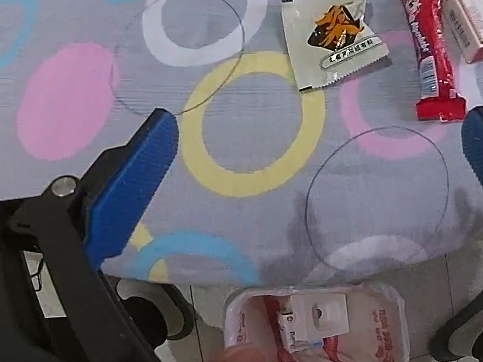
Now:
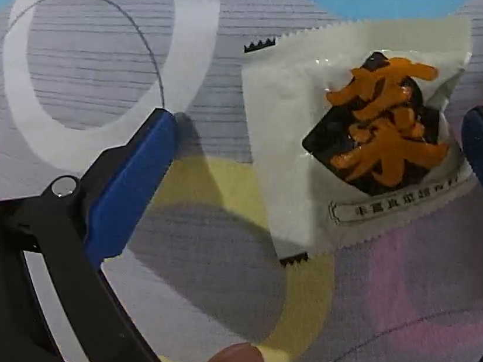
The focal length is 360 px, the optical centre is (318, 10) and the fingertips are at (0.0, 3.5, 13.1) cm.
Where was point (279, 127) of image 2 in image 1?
[296, 33]
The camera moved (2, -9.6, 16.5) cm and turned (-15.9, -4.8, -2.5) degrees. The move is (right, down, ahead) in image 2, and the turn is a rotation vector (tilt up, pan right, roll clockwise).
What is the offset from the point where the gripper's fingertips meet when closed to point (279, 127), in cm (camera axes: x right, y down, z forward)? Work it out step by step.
Same point in image 1: (296, 33)
Lens distortion: small
Corrected for the turn = (296, 33) rotated by (15.9, 4.8, 2.5) degrees = (327, -68)
Shift in y = -68 − 127 = -195 px
Pixels from centre = -68 − 10 = -78 px
Depth = (focal length × move down − pixels from centre × move ahead) ÷ shift = (360 × (-9.6) − (-78) × 16.5) ÷ (-195) = (-3456 − (-1287)) ÷ (-195) = -2169 ÷ (-195) = 11.1 cm
Right of the camera ≈ -1.3 cm
Down from the camera ≈ 3.8 cm
From the fingertips = (right, down, depth) − fingertips = (-1.3, 3.8, 11.1) − (0.0, 3.5, 13.1) = (-1.3, 0.3, -2.0) cm
If I closed now, would that point be between the fingertips? yes
